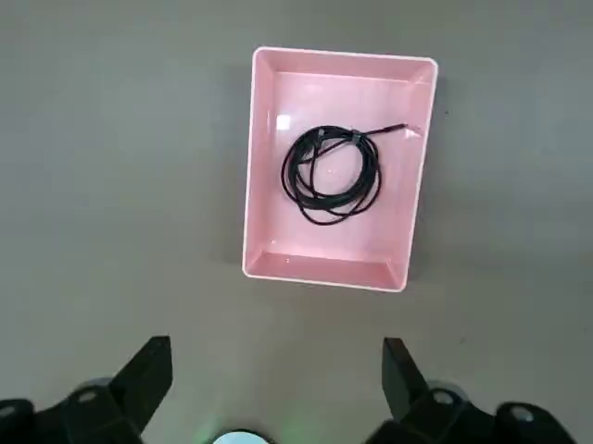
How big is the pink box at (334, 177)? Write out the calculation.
Actual size ≈ 32.8 cm
Endpoints: (325, 283), (346, 53)
Size in the image = √((346 - 325)² + (283 - 53)²) = 231 px
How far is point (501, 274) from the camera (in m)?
0.608
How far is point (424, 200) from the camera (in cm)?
59.2
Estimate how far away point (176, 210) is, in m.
0.629
